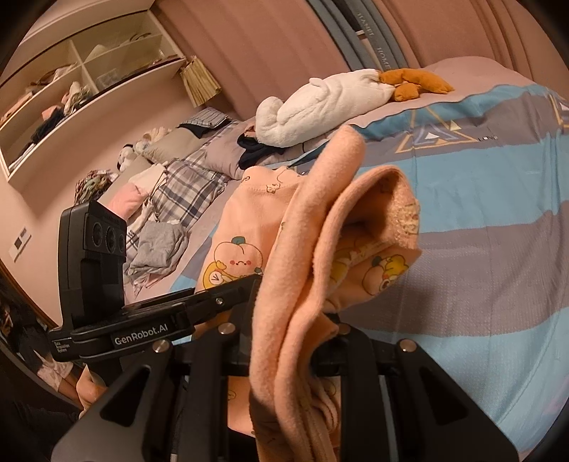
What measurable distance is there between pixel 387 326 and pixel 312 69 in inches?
59.43

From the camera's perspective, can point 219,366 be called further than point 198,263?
No

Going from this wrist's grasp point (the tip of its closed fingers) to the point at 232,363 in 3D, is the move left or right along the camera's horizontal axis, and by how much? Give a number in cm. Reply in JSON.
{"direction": "left", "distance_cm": 2.0}

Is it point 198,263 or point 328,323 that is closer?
point 328,323

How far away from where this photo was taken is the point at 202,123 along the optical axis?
133.8 cm

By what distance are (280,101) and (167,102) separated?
1257 millimetres

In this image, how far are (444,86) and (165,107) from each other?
1.868m

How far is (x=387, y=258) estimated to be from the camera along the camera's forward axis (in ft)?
0.339

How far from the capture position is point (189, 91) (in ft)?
4.791

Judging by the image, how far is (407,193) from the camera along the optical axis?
0.279 ft

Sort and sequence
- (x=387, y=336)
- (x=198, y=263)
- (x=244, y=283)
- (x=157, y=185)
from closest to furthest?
(x=244, y=283) < (x=387, y=336) < (x=198, y=263) < (x=157, y=185)

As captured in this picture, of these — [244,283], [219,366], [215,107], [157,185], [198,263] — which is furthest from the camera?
[215,107]

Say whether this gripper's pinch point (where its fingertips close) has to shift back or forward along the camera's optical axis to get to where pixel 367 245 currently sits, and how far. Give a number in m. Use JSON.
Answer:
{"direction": "back", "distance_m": 0.031}

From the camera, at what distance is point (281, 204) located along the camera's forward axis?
174 mm

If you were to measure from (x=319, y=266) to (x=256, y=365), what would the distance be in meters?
0.041

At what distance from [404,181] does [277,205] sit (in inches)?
4.19

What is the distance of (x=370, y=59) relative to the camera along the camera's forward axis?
1.029 meters

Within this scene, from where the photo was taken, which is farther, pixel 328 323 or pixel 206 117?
pixel 206 117

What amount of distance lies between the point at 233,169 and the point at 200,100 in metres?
1.025

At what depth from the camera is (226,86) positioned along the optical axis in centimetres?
143.9

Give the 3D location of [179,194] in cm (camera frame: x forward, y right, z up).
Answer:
(97.6, -51.5, 18.8)

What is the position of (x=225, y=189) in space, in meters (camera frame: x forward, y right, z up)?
(1.085, -0.302, 0.223)

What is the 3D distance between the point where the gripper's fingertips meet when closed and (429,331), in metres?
0.198

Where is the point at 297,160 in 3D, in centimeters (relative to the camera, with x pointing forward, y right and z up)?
(79.3, 4.8, 27.4)

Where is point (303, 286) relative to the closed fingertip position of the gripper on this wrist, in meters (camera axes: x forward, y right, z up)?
(-0.058, 0.005, 0.019)

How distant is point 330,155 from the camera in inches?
2.97

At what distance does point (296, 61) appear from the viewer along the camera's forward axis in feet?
3.729
